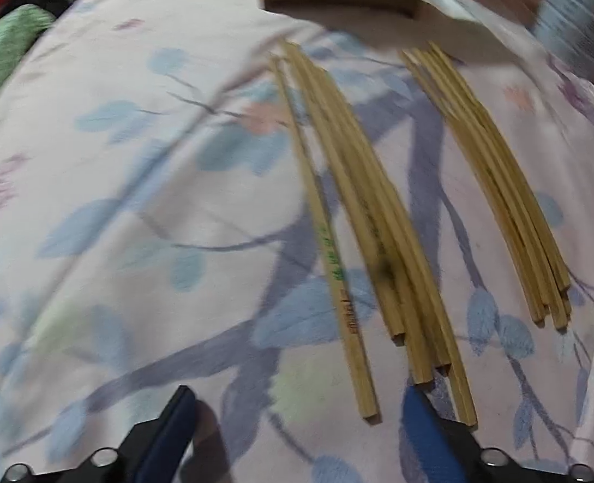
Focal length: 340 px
- What is the depth value of the surface at (541,292)? (Unit: cm)
- approx. 13.3 centimeters
- Which sits further from the lens, the surface at (519,101) or the surface at (437,437)?
- the surface at (519,101)
- The surface at (126,97) is it farther from camera than the surface at (555,445)? Return a boolean.
- true
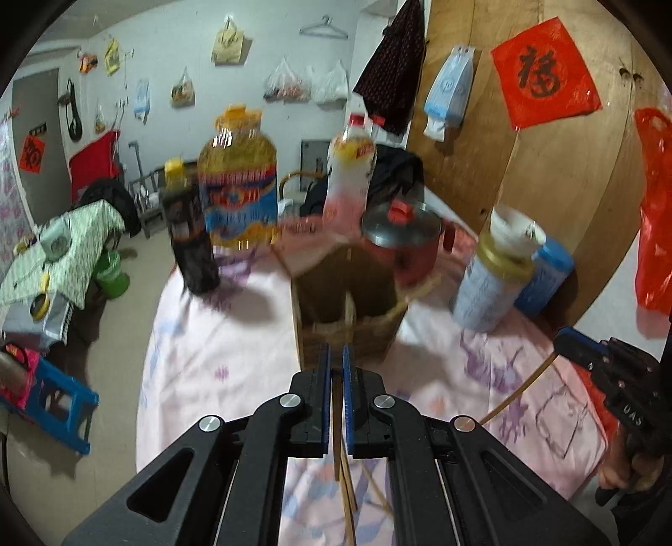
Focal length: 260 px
- What is the depth value of the surface at (476,365)? (Unit: cm)
- approx. 42.0 centimeters
- Which sits further from the lens, the surface at (237,305) or the surface at (487,221)?
- the surface at (487,221)
- The surface at (317,152) is it farther from camera than the surface at (324,311)? Return a boolean.
- true
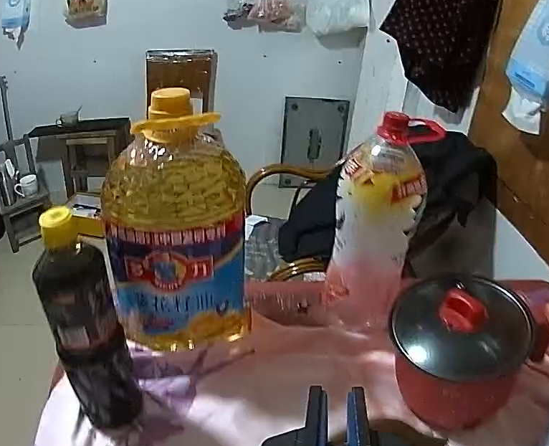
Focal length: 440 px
- What is the depth value of the surface at (395,280)? (Unit: cm)
- approx. 54.2 centimeters
- Which sits further from the lens, the surface at (234,347) or the surface at (143,217)?
- the surface at (234,347)
- The surface at (418,333) is it farther from camera than the surface at (110,54)? Return a boolean.
- false
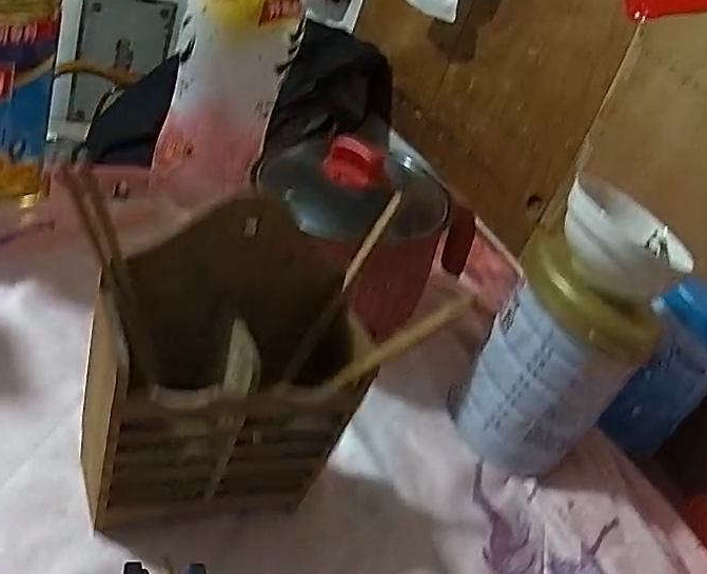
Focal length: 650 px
- What is the depth value of the surface at (27,401)? (Unit: cm)
- approx. 39.6 centimeters
- Which sits further from the lens, the surface at (610,414) or the surface at (58,573)?
- the surface at (610,414)
- The surface at (222,112) is it farther from camera than the surface at (471,517)? Return a boolean.
- true
